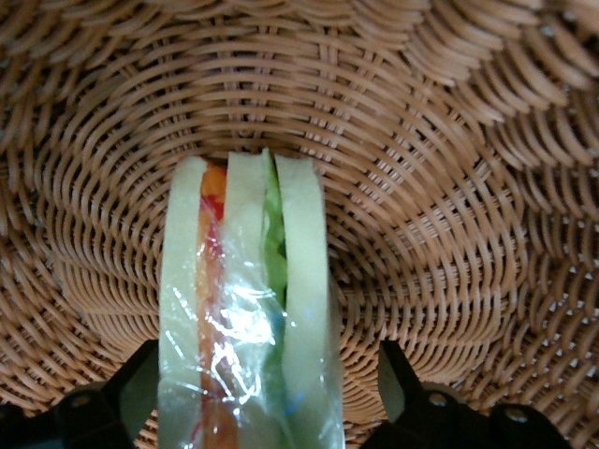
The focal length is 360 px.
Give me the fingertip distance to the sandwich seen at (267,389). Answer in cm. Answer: 6.4 centimetres, roughly.
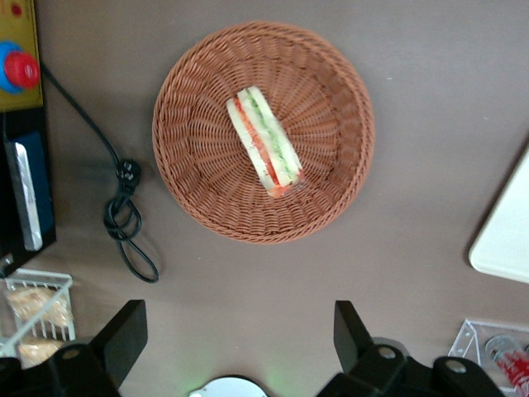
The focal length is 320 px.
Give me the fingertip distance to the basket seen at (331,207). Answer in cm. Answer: 31.3 centimetres, roughly.
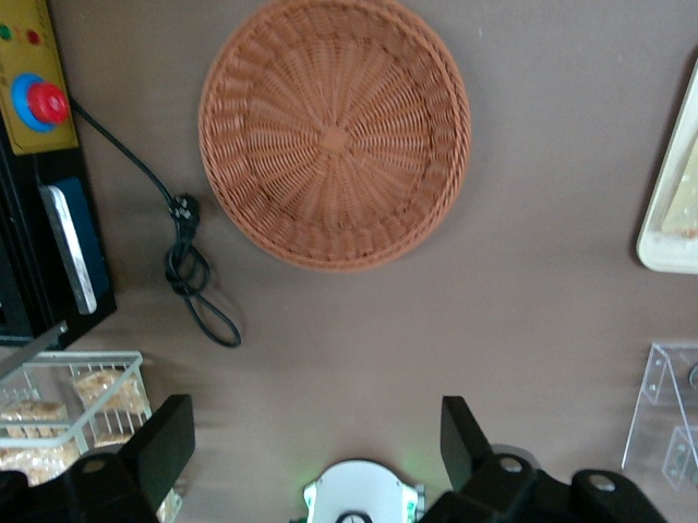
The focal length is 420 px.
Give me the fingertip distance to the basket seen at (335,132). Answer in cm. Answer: 38.1 centimetres, roughly.
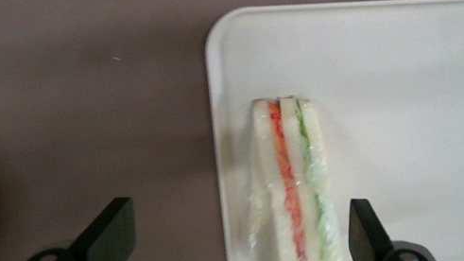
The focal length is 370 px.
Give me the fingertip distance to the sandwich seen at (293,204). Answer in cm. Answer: 9.3 centimetres, roughly.
